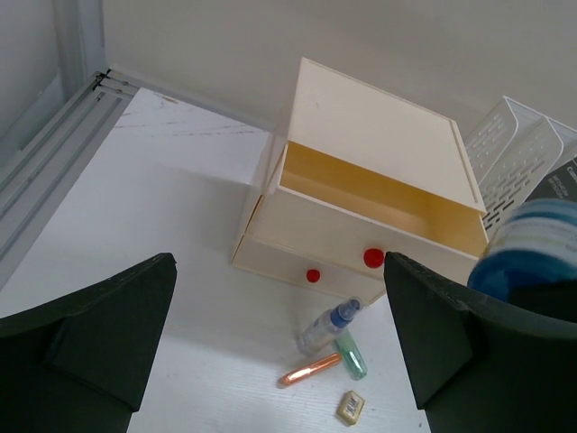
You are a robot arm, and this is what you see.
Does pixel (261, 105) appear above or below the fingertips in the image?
Above
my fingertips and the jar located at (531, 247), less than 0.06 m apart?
No
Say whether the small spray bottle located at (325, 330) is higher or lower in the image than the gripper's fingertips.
Lower
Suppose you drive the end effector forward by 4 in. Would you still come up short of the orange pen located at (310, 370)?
No
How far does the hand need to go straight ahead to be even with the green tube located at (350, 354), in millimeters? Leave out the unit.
77
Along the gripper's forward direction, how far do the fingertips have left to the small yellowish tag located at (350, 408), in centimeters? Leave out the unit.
1.2
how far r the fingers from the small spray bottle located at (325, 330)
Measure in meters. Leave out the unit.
0.285
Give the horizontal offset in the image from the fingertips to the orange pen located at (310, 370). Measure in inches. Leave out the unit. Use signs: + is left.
-1.2
